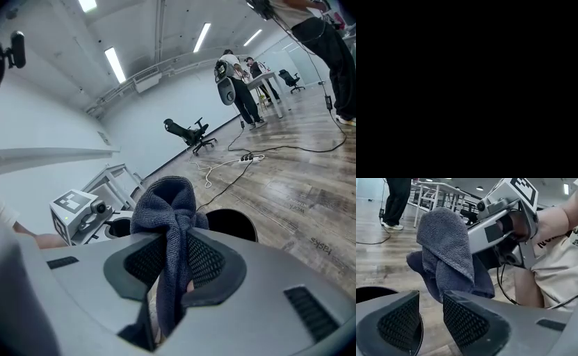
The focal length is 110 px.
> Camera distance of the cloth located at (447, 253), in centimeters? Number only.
11.2
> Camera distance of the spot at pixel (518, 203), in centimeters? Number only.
14.4
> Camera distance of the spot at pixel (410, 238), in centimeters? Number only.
115.4
